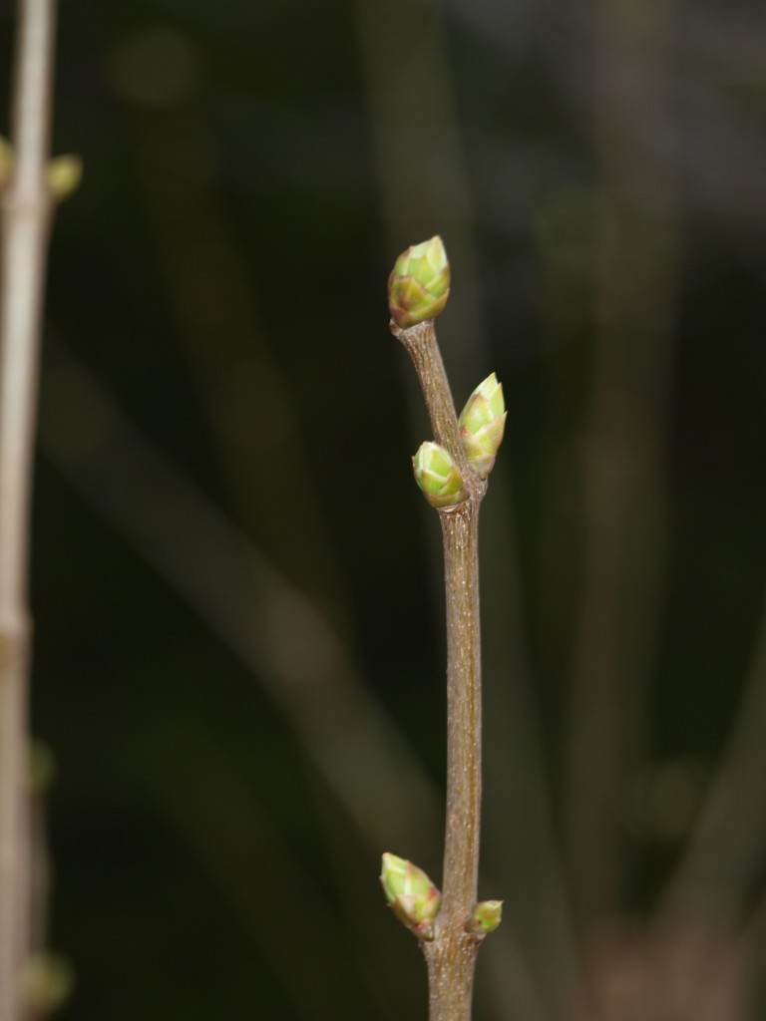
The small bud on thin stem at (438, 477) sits 17 cm from the camera.
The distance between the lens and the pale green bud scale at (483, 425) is 17 cm.
